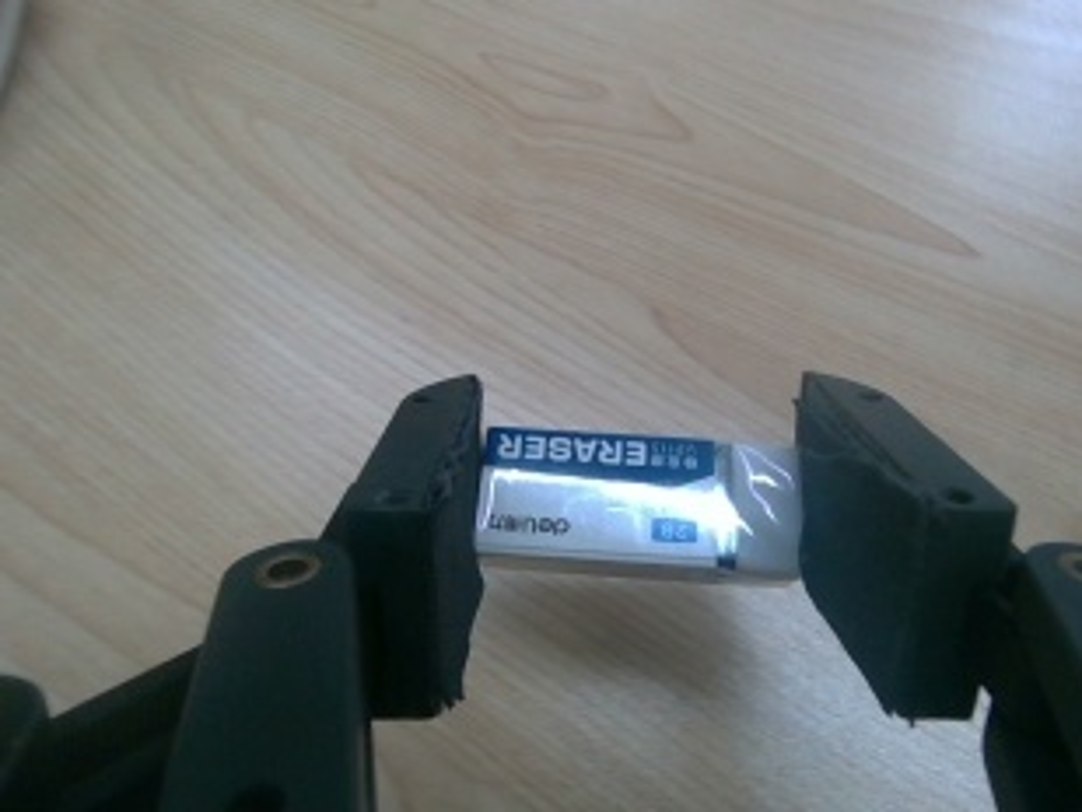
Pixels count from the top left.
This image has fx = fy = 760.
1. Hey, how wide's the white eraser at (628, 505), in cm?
1.6 centimeters.
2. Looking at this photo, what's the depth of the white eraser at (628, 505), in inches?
3.4 inches.
